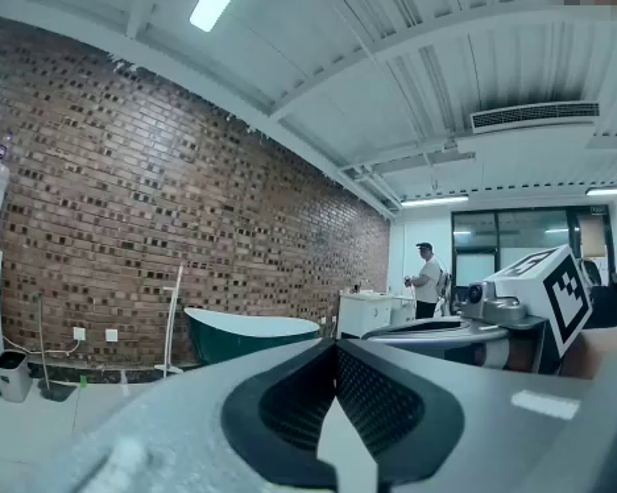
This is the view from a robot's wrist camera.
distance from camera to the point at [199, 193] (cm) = 156.9
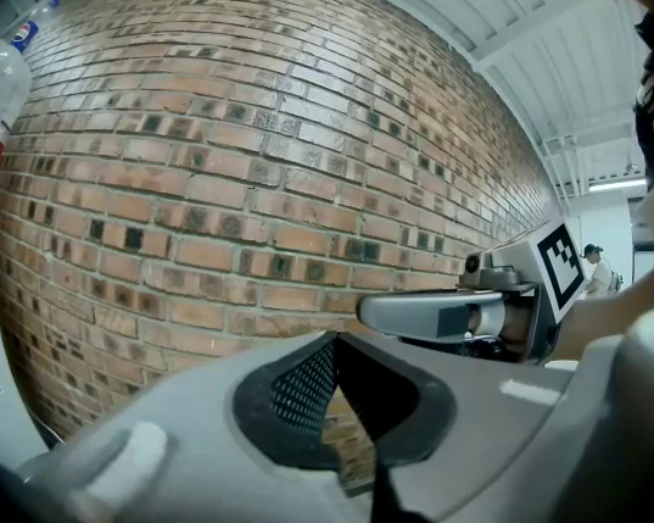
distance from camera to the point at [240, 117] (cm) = 30.2
